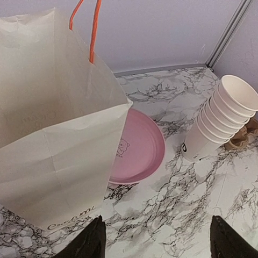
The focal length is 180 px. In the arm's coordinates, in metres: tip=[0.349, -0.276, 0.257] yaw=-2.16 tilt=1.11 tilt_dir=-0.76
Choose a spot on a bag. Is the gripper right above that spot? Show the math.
Bag: pixel (40, 135)
Going straight down, the gripper lands at: (114, 242)
Offset right in the picture ~ -0.071 m
Offset up in the picture ~ 0.037 m
Picture right, in the arm's axes = (cos(yaw), sin(yaw)) = (cos(-2.16), sin(-2.16)) = (-0.556, -0.831)
Picture up, in the arm's axes = (-sin(yaw), cos(yaw)) = (0.831, -0.556)
Move = offset right * picture right + offset up * picture up = -0.071 * (-0.556, -0.831) + 0.037 * (0.831, -0.556) = (0.070, 0.038) m
New position = tip + move = (0.349, -0.276) + (0.070, 0.038) = (0.419, -0.238) m
Distance to move = sqrt(0.070**2 + 0.038**2) = 0.080 m
Lined up (within 0.02 m)? 0.080 >= 0.02, so no
